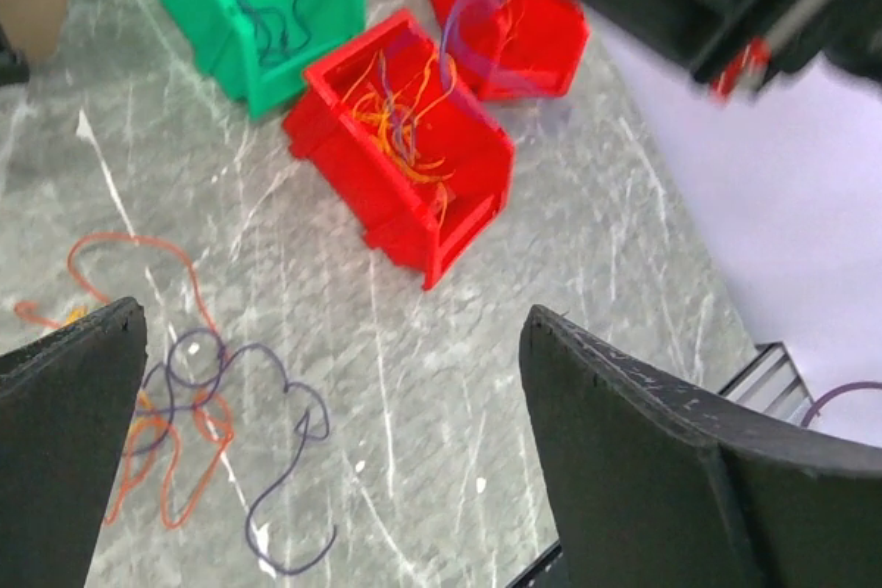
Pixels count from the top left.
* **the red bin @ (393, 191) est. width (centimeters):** 12.9
